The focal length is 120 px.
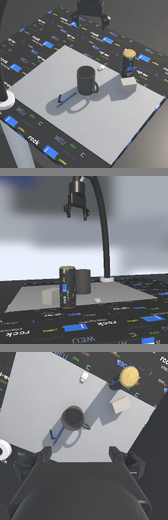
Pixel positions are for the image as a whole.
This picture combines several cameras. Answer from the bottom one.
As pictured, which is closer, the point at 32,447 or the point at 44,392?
the point at 44,392

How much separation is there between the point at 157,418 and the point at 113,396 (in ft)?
1.723

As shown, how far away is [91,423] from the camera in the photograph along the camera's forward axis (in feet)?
1.597

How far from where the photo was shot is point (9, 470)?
1222 mm

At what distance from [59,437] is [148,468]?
0.556 metres

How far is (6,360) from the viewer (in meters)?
0.408

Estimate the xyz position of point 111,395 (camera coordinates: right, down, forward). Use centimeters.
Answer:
(10.4, -15.6, 45.8)

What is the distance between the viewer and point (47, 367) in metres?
0.420

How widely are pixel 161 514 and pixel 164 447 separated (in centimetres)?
32.7

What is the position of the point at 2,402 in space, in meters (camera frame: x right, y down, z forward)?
(-0.310, -0.129, 0.448)

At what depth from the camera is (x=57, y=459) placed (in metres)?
0.528

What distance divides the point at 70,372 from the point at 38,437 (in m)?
0.282

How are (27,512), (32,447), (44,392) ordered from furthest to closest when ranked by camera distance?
1. (32,447)
2. (44,392)
3. (27,512)

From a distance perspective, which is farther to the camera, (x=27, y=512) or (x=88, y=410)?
(x=88, y=410)

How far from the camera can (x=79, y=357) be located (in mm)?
417

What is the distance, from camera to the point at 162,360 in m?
0.432

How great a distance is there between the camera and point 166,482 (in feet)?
1.854

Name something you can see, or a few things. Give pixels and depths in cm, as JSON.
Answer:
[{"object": "block", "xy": [120, 404], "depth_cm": 42.4}, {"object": "hex key", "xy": [51, 435], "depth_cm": 48.8}, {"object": "pencil", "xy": [58, 435], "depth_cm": 48.6}, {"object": "can", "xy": [124, 378], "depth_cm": 31.9}, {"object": "plug", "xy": [84, 376], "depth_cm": 42.6}, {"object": "mug", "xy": [74, 419], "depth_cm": 47.5}]
